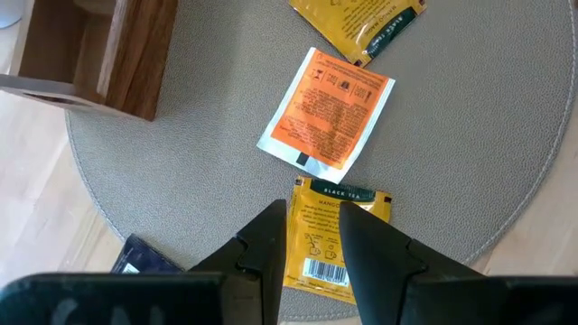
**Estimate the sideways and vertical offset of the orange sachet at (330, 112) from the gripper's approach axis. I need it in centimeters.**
Right: 1.7 centimeters / up: 2.0 centimeters.

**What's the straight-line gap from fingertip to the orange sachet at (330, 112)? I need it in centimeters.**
~11.4 centimeters.

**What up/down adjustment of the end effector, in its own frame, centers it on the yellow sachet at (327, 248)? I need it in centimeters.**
Down: 6.6 centimeters.

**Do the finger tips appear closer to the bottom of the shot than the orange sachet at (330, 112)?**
Yes.

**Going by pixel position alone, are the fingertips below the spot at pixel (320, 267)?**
No.

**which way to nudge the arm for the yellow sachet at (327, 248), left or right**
Right.

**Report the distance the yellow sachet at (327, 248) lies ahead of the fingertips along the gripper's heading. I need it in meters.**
~0.072 meters.

